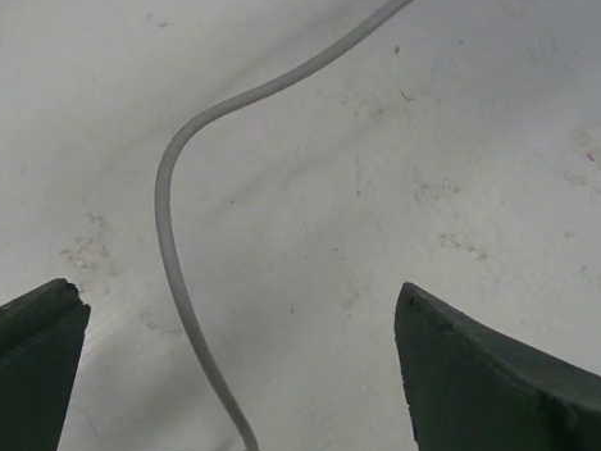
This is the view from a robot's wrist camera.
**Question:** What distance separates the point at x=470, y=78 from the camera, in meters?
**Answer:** 0.331

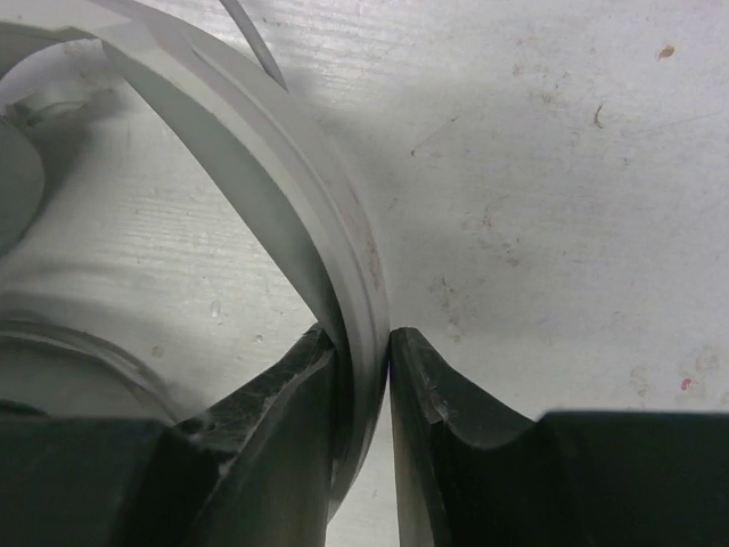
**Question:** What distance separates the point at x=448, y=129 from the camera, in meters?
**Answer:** 0.174

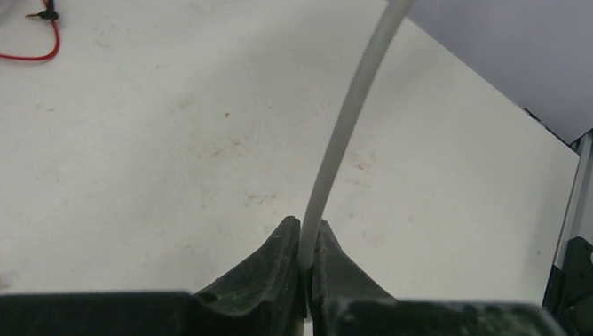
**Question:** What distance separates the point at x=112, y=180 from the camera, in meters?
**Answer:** 0.287

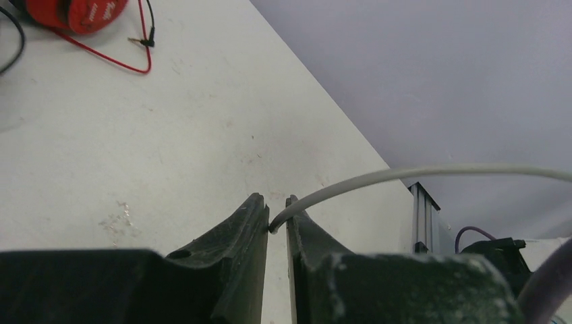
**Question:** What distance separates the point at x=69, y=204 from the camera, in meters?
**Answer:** 0.207

